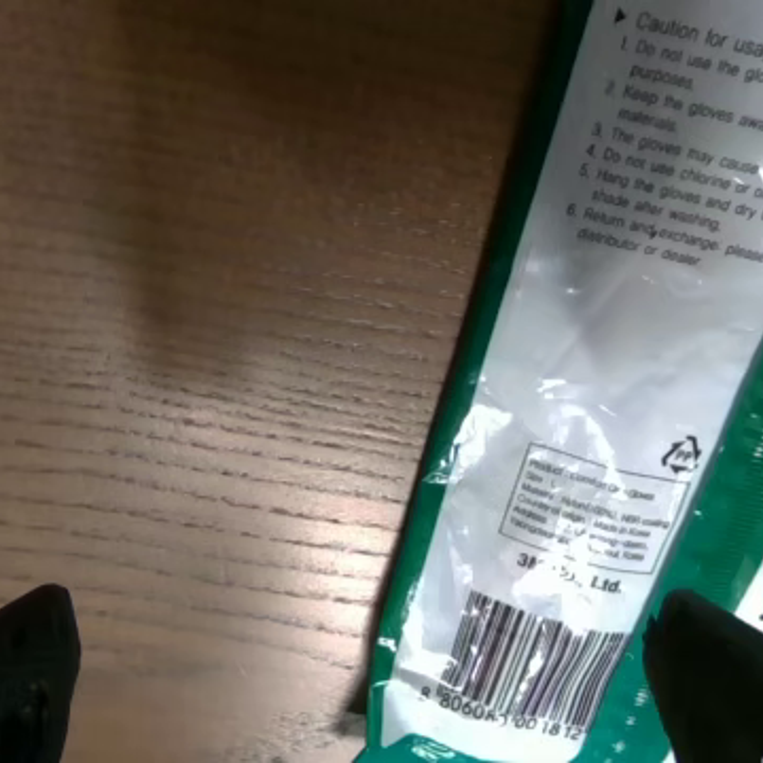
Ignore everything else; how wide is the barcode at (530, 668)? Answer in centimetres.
Best guess: 3.6 cm.
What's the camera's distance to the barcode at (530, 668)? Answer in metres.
Somewhere near 0.158 m.
